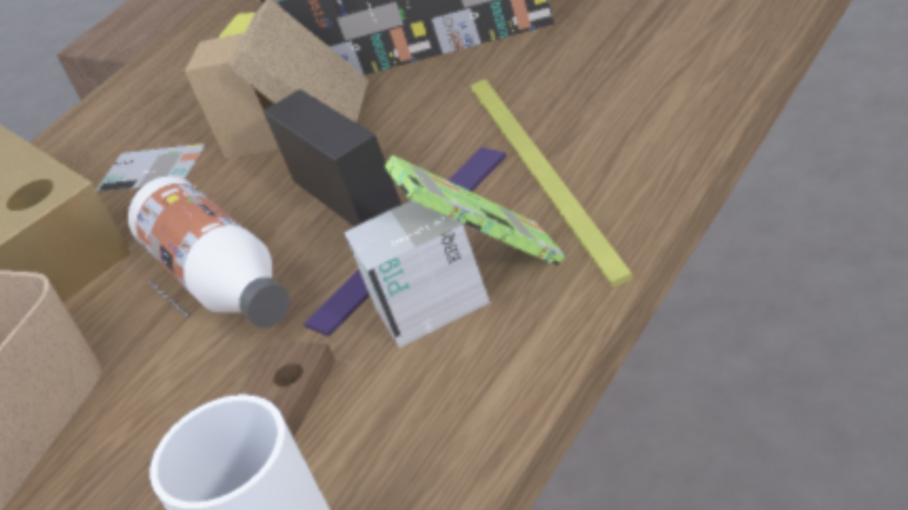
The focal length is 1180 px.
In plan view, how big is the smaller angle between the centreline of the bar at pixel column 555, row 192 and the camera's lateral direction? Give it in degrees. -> 72 degrees
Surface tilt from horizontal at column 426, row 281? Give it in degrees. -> 90 degrees
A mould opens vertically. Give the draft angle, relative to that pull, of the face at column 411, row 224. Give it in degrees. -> 90 degrees
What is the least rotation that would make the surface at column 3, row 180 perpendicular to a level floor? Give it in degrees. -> 90 degrees
